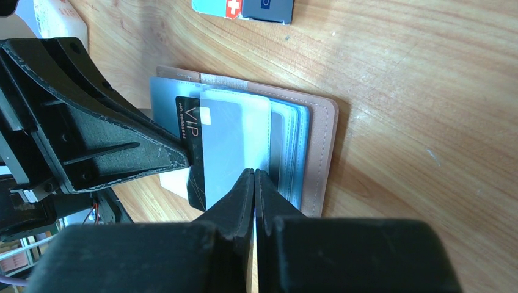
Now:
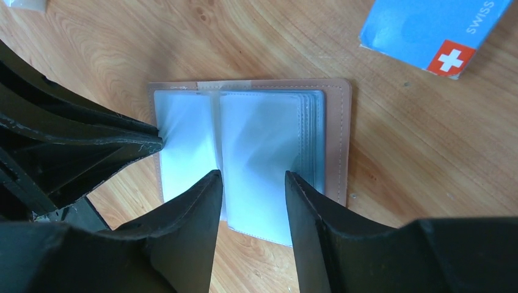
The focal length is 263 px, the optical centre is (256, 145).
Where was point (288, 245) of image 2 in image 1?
hidden
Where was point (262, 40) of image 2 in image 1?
[194, 42]
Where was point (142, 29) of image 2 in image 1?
[133, 62]
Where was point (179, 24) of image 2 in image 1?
[150, 50]
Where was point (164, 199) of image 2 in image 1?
[169, 201]
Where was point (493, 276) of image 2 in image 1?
on the gripper
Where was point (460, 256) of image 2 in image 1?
on the gripper
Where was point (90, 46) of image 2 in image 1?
hidden
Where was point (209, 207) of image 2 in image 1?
on the gripper
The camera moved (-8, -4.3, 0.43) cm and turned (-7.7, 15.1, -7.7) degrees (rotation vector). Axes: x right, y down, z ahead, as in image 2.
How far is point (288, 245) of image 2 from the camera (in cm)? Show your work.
Same point in image 1: hidden, so can't triangulate
Depth by eye ≈ 17.4 cm
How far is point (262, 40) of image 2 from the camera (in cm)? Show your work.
Same point in image 1: (194, 42)
Lens distortion: small
With the camera's turn undone = (194, 42) rotated by (7.7, -15.1, 7.7) degrees = (127, -29)
Disparity in x = 127 - 262 = -135 px
Pixels from centre = 127 - 256 = -129 px
Depth = (focal length · move right - pixels from centre · move ahead) / disparity = (263 · (-8) - (-129) · 0.43) / (-135) = (-2104 - (-55.47)) / (-135) = -2048.53 / (-135) = 15.2 cm
